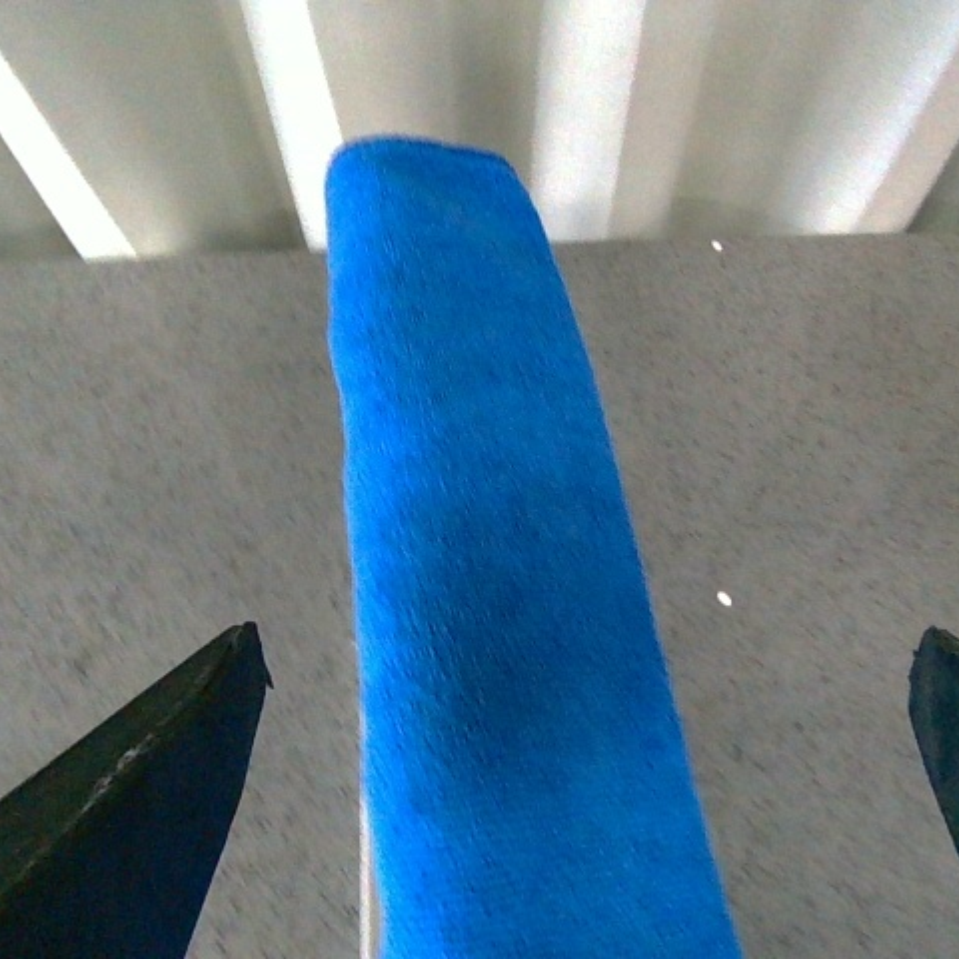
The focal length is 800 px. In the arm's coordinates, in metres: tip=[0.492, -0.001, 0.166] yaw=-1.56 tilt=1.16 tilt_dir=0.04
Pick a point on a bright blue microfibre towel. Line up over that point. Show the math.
Bright blue microfibre towel: pixel (532, 804)
Where the gripper would land: (564, 838)
Offset right in the image ≈ -0.008 m
Offset up in the image ≈ 0.007 m
Image right, in the arm's axes = (cos(yaw), sin(yaw)) = (cos(-1.56), sin(-1.56)) = (0.011, -1.000)
Image up, in the arm's axes = (-sin(yaw), cos(yaw)) = (1.000, 0.011)
Move = offset right × image right + offset up × image up = -0.008 × (0.011, -1.000) + 0.007 × (1.000, 0.011) = (0.007, 0.008) m
New position = tip + move = (0.492, -0.001) + (0.007, 0.008) = (0.499, 0.007) m
Distance to move = √(0.007² + 0.008²) = 0.011 m
Lined up before moving (within 0.02 m)? 0.011 < 0.02, so yes
